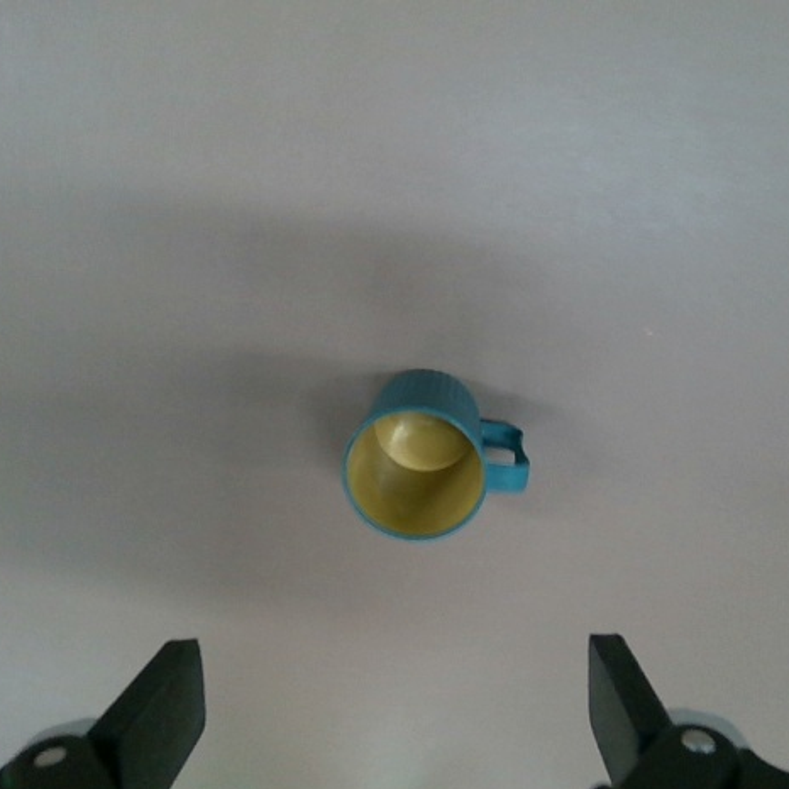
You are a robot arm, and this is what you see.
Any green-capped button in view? No.
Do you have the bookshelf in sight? No.
